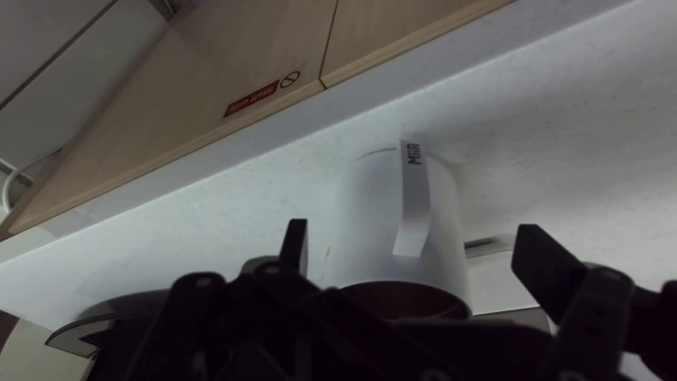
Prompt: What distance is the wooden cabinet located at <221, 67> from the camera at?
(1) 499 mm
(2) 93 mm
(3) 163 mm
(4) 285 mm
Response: 1

